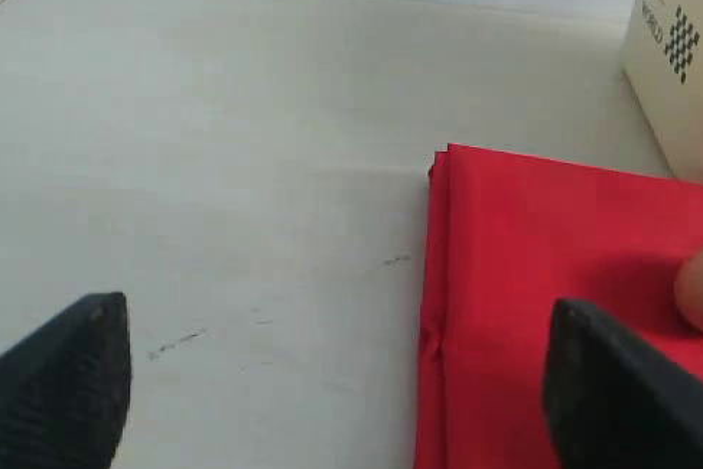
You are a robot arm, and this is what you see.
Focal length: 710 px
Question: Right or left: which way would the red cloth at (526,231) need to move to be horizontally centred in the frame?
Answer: Left

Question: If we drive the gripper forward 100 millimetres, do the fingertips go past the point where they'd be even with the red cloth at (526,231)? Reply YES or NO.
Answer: NO

